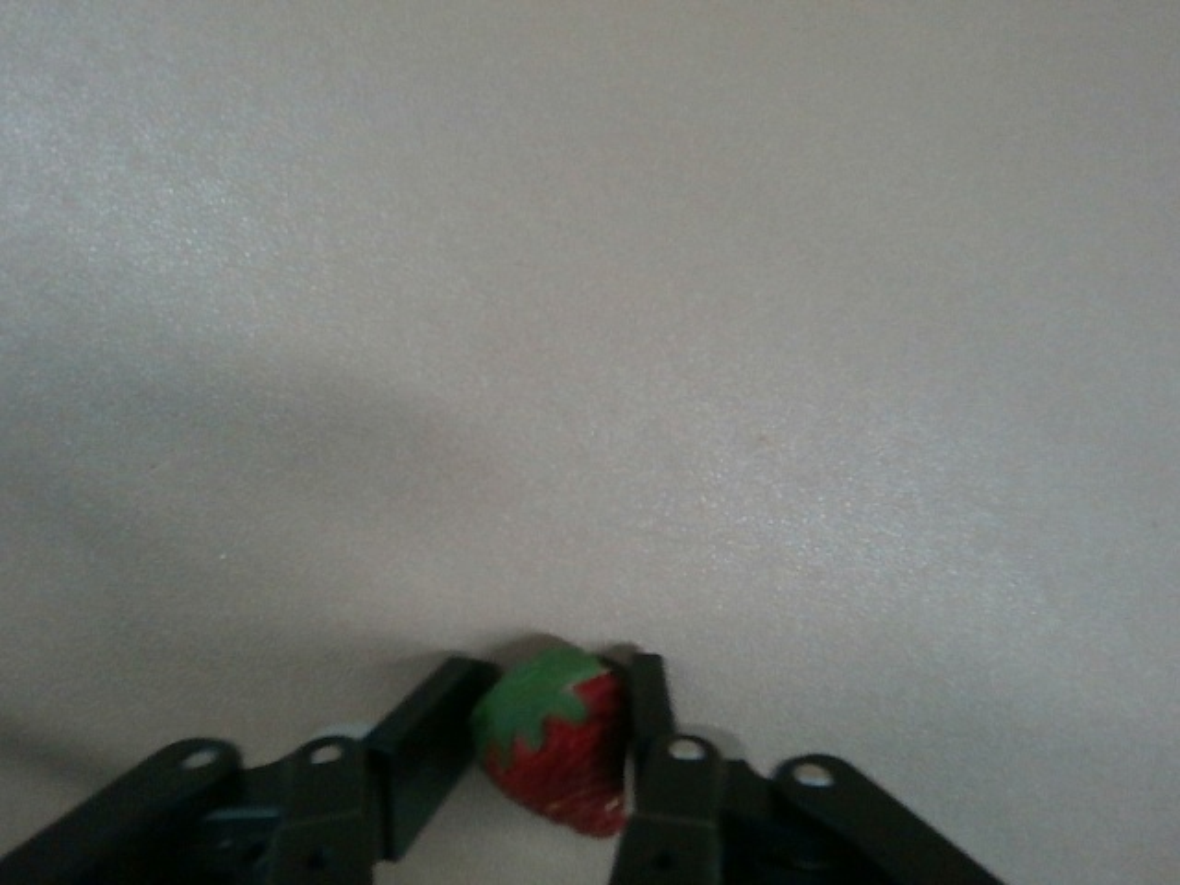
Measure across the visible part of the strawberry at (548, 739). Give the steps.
Actual span ≈ 3.1 cm
Endpoints: (545, 815), (552, 648)
Span in the image = sqrt((552 - 545)^2 + (815 - 648)^2) = 167 px
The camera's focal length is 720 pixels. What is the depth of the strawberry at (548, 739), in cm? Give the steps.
Distance = focal length * actual span / span in the image = 720 * 3.1 / 167 = 13.4 cm
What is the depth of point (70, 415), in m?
0.140
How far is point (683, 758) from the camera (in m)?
0.115
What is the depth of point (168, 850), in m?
0.094
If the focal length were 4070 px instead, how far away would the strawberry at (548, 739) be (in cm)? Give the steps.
Distance = focal length * actual span / span in the image = 4070 * 3.1 / 167 = 75.6 cm
